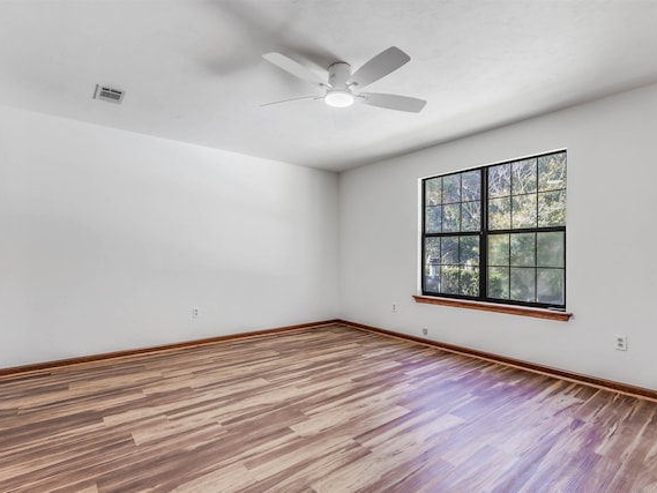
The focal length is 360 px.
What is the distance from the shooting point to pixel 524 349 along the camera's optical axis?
3680 millimetres

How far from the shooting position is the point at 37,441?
2.12 meters

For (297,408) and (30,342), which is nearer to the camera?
(297,408)

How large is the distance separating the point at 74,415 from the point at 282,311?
302 centimetres

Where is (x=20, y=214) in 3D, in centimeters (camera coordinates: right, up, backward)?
(-294, 31, -330)

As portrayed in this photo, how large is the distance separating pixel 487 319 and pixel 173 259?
3686 mm

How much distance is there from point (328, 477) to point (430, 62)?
2704 millimetres

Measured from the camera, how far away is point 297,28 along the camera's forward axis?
2.13 m

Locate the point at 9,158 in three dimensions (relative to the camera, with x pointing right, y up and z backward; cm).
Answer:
(-300, 83, -326)

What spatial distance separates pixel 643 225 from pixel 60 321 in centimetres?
536

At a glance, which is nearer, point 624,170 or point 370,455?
point 370,455

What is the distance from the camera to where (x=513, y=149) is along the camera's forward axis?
380 centimetres

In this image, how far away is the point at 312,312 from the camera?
5.65m

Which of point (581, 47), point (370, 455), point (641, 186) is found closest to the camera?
point (370, 455)

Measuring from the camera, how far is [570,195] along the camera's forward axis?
340 cm

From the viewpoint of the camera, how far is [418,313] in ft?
15.5

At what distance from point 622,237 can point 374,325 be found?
124 inches

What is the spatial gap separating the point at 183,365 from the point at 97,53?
2.83m

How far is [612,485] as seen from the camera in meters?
1.84

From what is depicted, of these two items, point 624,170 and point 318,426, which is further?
point 624,170

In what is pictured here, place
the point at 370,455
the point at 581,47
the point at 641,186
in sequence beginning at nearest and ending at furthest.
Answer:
the point at 370,455, the point at 581,47, the point at 641,186

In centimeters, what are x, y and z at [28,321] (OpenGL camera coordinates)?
(-289, -72, -333)

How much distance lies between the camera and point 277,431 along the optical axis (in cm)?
231
